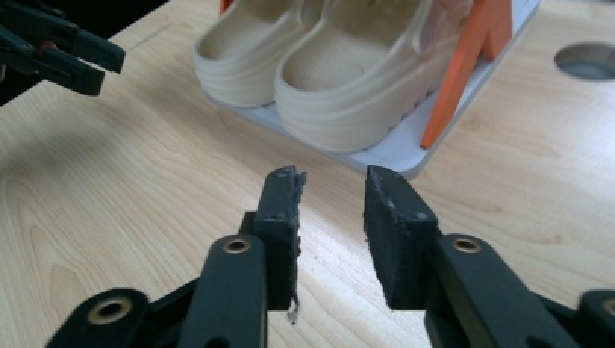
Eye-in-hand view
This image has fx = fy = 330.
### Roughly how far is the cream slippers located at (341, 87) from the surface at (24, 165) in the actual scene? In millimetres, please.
349 mm

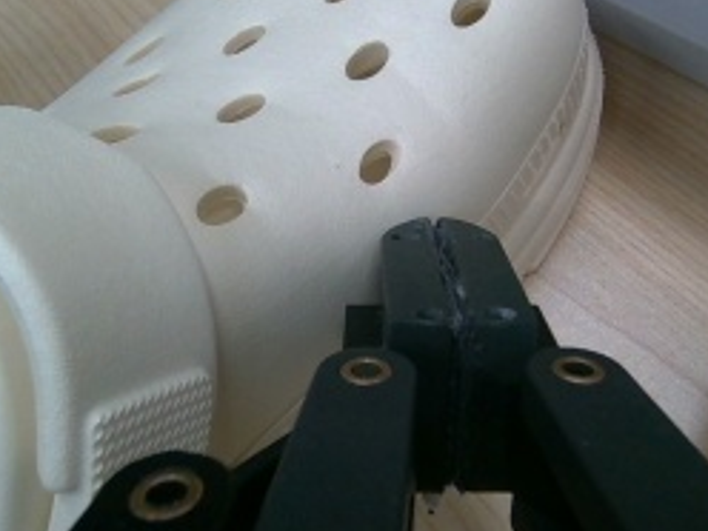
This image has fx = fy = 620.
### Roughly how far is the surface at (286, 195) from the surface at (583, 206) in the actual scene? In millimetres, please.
94 mm

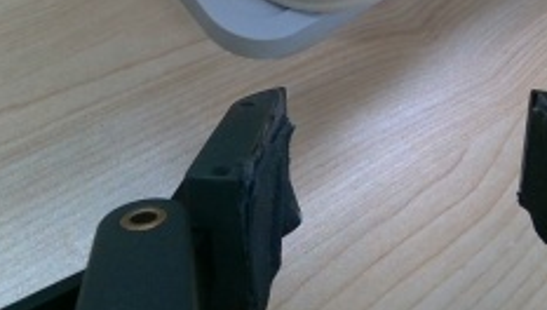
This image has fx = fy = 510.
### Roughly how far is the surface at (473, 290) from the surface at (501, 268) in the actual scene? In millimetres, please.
13 mm

